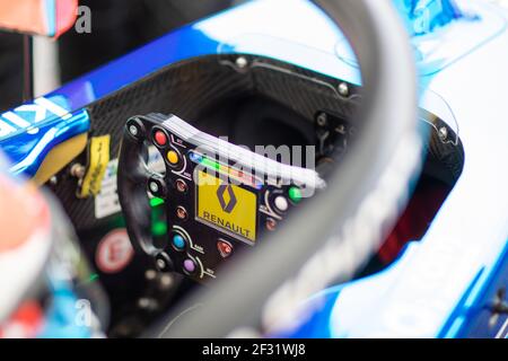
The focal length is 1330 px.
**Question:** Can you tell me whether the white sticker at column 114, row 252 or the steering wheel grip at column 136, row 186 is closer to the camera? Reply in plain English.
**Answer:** The nearer to the camera, of the white sticker at column 114, row 252 and the steering wheel grip at column 136, row 186, is the steering wheel grip.

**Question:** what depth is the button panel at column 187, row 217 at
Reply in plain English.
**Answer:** The button panel at column 187, row 217 lies at roughly 4.8 feet from the camera.

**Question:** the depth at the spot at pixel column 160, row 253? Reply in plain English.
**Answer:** The spot at pixel column 160, row 253 lies at roughly 5.0 feet from the camera.

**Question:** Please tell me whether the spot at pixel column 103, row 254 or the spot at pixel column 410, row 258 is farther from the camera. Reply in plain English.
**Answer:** Of the spot at pixel column 103, row 254 and the spot at pixel column 410, row 258, the more remote from the camera is the spot at pixel column 103, row 254.

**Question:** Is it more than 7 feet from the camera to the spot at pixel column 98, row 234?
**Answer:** Nope.

